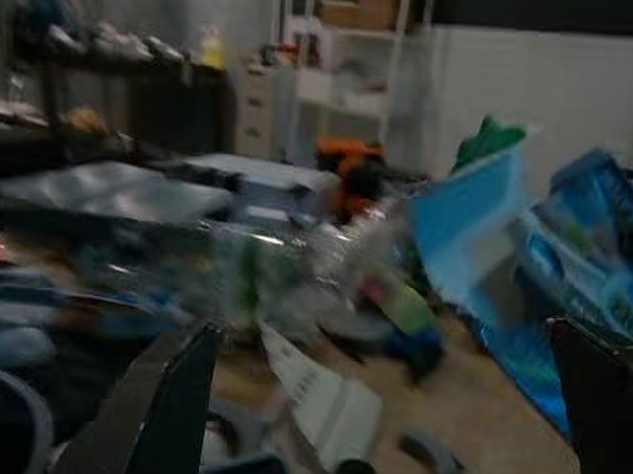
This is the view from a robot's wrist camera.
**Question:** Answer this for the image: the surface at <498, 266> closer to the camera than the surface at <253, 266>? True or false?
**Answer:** true

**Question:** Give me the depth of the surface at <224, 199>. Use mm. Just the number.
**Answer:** 598

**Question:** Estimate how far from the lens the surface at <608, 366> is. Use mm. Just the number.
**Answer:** 84

